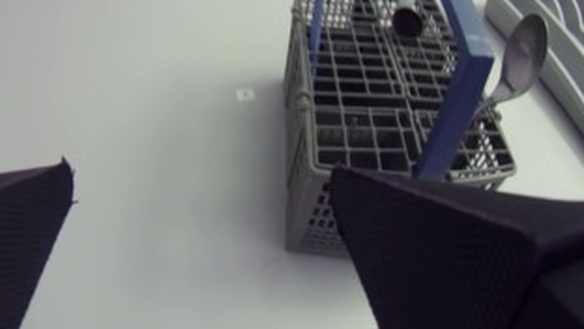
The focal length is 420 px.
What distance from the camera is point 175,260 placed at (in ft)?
1.06

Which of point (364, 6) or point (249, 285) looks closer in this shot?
point (249, 285)

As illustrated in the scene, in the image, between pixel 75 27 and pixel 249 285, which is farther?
pixel 75 27

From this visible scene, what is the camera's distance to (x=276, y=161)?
39.7 centimetres

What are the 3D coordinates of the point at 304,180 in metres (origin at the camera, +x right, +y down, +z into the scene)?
(0.008, 0.011, 0.278)

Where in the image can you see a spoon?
(523, 57)

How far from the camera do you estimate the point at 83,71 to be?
1.401 ft

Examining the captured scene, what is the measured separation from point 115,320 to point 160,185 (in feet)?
0.42

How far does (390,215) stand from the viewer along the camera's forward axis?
9.0 cm

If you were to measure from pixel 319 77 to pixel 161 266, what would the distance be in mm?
188

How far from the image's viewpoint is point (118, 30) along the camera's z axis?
18.79 inches

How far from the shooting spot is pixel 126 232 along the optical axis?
328mm

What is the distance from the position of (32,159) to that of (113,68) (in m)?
0.15

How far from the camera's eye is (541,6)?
0.56 m

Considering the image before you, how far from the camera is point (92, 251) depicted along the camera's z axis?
312 mm

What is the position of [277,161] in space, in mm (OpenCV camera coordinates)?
(-13, -3, 397)

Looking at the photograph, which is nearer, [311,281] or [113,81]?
[311,281]

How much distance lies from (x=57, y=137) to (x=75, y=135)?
0.02 metres
